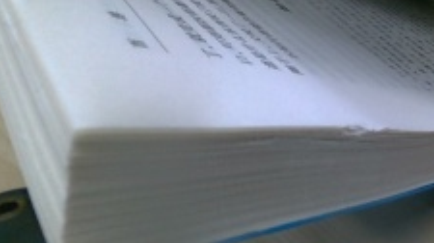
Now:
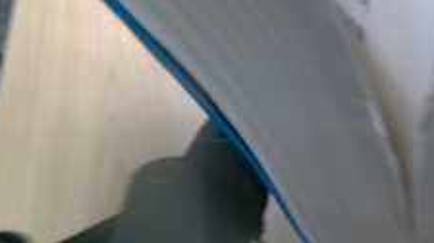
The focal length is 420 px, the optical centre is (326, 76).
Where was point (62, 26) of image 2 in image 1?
out of view
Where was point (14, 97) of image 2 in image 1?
out of view
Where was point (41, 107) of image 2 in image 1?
out of view
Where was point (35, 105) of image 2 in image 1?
out of view
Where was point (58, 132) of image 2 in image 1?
out of view
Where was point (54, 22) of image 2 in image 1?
out of view
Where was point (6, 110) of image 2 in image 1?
out of view
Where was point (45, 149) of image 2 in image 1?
out of view
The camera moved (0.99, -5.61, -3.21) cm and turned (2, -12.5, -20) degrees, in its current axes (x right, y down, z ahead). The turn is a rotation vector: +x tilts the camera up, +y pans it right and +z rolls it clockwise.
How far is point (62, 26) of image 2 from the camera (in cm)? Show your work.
Match in image 1: out of view, so can't triangulate
Estimated depth ~ 34.5 cm
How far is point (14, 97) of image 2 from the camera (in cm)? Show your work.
Match in image 1: out of view, so can't triangulate
Estimated depth ~ 28.3 cm
